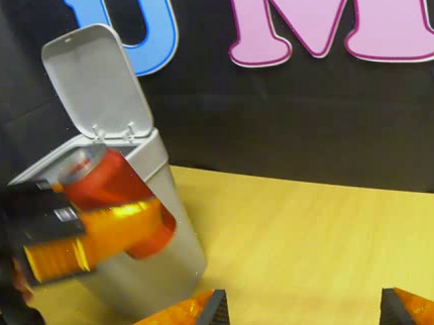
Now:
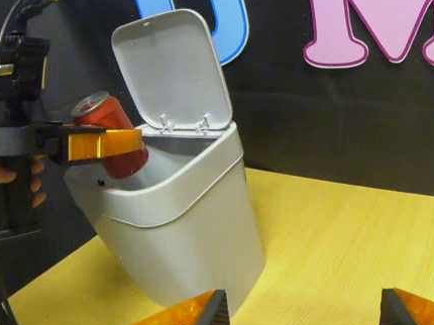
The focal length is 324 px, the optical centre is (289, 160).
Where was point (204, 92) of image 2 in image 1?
[126, 102]
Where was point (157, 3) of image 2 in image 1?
[93, 13]
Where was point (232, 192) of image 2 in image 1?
[162, 195]
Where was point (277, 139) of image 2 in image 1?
[214, 139]
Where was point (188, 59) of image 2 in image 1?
[107, 71]
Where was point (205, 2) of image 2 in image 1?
[136, 9]
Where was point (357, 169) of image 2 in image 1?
[296, 165]
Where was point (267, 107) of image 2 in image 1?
[202, 108]
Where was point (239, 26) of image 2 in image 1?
[169, 31]
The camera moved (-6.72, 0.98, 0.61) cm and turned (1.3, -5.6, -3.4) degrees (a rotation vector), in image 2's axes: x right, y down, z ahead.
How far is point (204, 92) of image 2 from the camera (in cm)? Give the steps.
Match in image 1: (126, 102)
Lens distortion: too large to triangulate
Depth by eye: about 43.2 cm
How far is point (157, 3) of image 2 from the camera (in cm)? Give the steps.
Match in image 1: (93, 13)
Lens distortion: too large to triangulate
Depth by eye: about 58.5 cm
